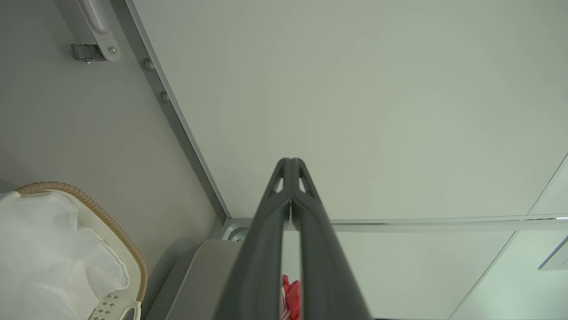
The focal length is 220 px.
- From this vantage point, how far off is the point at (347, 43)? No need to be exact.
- 49 cm.
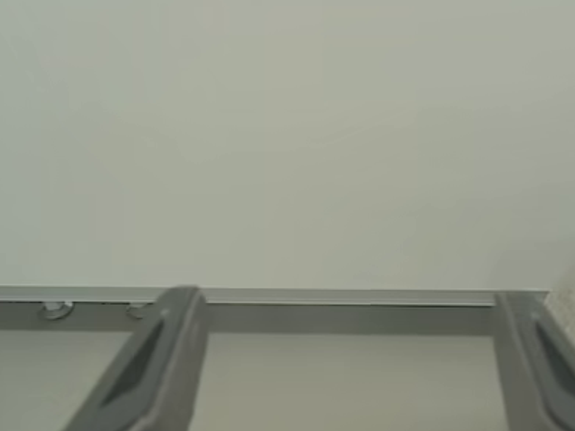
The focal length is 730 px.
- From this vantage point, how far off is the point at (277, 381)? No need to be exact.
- 75 cm.
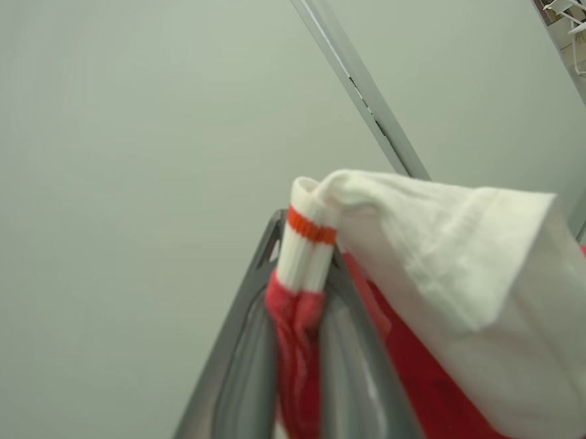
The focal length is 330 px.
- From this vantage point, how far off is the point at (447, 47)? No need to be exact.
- 86 cm.
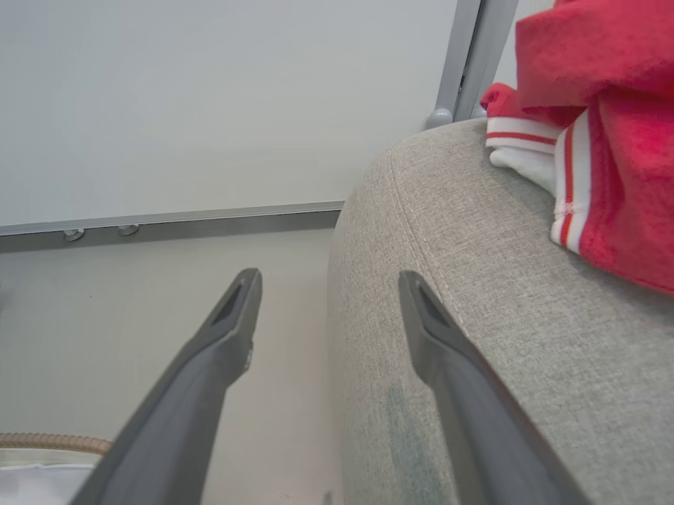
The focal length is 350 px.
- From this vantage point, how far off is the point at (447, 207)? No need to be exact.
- 19 cm.
